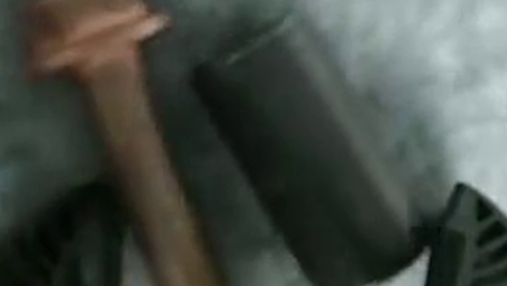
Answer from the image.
[INFO] the black sleeve width, estimated: 16 mm
[INFO] Euclidean distance the black sleeve at (306,146) to the copper bolt at (144,160): 20 mm
[INFO] longest extent of the black sleeve: 35 mm
